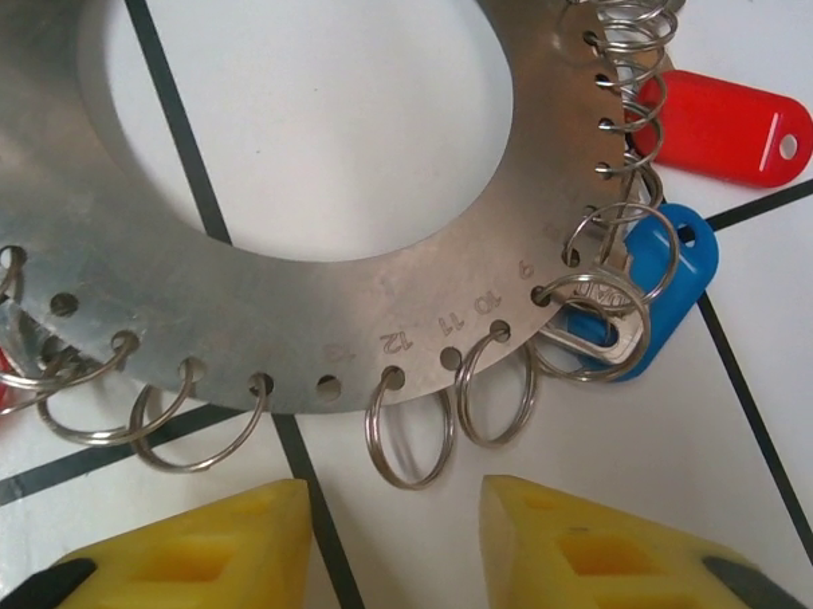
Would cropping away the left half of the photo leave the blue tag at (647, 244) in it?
yes
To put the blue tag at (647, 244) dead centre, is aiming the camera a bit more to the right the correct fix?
yes
